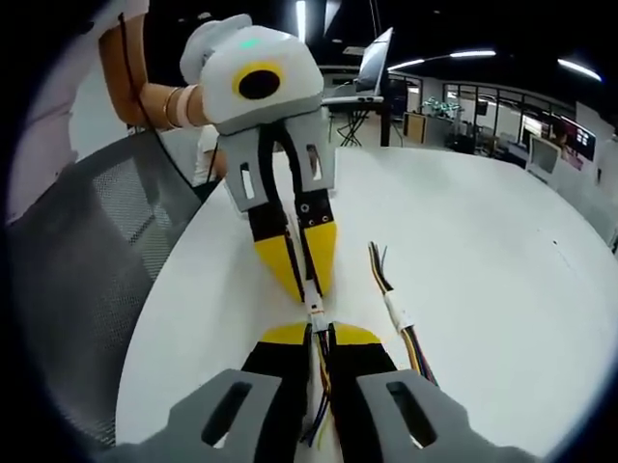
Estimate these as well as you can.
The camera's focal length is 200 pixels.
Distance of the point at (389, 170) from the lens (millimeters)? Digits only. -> 388
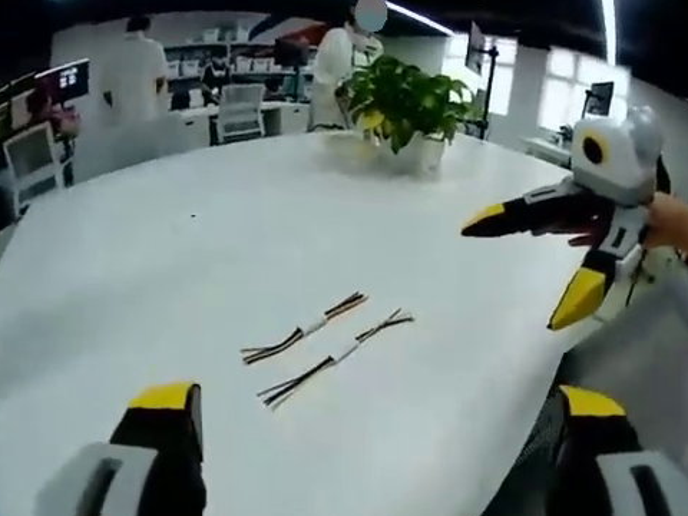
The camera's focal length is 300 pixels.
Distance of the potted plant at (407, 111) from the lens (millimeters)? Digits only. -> 706
